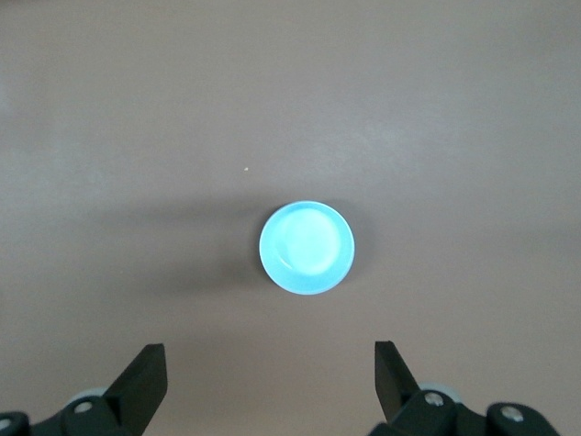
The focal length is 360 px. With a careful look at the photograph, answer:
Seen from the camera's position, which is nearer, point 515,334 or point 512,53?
point 512,53

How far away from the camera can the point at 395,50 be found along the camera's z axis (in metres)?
0.46

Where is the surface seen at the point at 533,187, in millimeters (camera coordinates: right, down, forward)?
(329, -41, 472)

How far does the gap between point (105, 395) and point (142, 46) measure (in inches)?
18.83

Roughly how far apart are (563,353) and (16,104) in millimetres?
840

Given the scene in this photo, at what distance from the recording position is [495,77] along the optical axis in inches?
18.10

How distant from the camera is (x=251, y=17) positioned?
46.4 centimetres

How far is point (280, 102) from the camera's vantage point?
1.555ft

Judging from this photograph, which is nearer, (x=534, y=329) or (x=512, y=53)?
(x=512, y=53)

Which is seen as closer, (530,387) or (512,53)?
(512,53)

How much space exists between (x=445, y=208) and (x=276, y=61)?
0.30 m

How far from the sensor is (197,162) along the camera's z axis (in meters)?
0.49

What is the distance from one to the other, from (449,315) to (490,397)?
0.14 m

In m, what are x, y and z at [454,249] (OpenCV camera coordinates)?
(0.228, 0.043, 0.488)

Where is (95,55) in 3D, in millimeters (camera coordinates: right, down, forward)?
(-261, -218, 476)

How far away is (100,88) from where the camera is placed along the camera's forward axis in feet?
1.57

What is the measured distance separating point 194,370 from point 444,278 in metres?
0.38

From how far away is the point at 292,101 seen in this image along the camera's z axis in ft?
1.55

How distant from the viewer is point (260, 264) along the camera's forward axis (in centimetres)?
50.1

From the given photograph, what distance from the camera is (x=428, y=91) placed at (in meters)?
0.47

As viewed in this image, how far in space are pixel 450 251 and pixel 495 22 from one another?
30.4 centimetres
